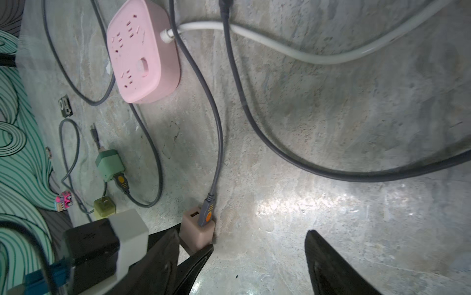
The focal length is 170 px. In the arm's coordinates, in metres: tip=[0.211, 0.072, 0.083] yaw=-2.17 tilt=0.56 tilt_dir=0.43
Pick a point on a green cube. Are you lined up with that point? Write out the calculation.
Green cube: pixel (110, 165)
Spot straight below the gripper: (280, 185)
Offset right in the picture ≈ -0.311 m
Offset up in the picture ≈ -0.022 m (as if seen from straight overhead; perspective puts the point's pixel above the landing spot)
Picture right, in the arm's axes = (cos(yaw), sin(yaw)) = (cos(-2.17), sin(-2.17)) = (-0.564, -0.826)
Picture up, in the arm's axes = (-sin(yaw), cos(yaw)) = (0.826, -0.564)
Move = offset right × picture right + offset up × picture up = -0.311 × (-0.564, -0.826) + (-0.022) × (0.826, -0.564) = (0.157, 0.269) m
Goal = tip + move = (0.211, 0.072) + (0.157, 0.269) = (0.368, 0.341) m
Length of the move = √(0.157² + 0.269²) = 0.311 m
Lined up (within 0.02 m)? 0.311 ≥ 0.02, so no
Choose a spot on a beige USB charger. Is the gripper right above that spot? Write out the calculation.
Beige USB charger: pixel (196, 236)
Spot straight below the gripper: (280, 185)
Offset right in the picture ≈ -0.095 m
Offset up in the picture ≈ -0.072 m
Picture right, in the arm's axes = (cos(yaw), sin(yaw)) = (cos(-2.17), sin(-2.17)) = (-0.564, -0.826)
Picture up, in the arm's axes = (-sin(yaw), cos(yaw)) = (0.826, -0.564)
Move = offset right × picture right + offset up × picture up = -0.095 × (-0.564, -0.826) + (-0.072) × (0.826, -0.564) = (-0.006, 0.119) m
Goal = tip + move = (0.211, 0.072) + (-0.006, 0.119) = (0.205, 0.191) m
Length of the move = √((-0.006)² + 0.119²) = 0.119 m
Lined up (within 0.02 m)? 0.119 ≥ 0.02, so no
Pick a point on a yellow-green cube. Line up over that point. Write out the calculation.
Yellow-green cube: pixel (104, 208)
Spot straight below the gripper: (280, 185)
Offset right in the picture ≈ -0.376 m
Offset up in the picture ≈ -0.123 m
Picture right, in the arm's axes = (cos(yaw), sin(yaw)) = (cos(-2.17), sin(-2.17)) = (-0.564, -0.826)
Picture up, in the arm's axes = (-sin(yaw), cos(yaw)) = (0.826, -0.564)
Move = offset right × picture right + offset up × picture up = -0.376 × (-0.564, -0.826) + (-0.123) × (0.826, -0.564) = (0.110, 0.380) m
Goal = tip + move = (0.211, 0.072) + (0.110, 0.380) = (0.321, 0.452) m
Length of the move = √(0.110² + 0.380²) = 0.396 m
Lined up to begin with (within 0.02 m)? 0.396 ≥ 0.02, so no
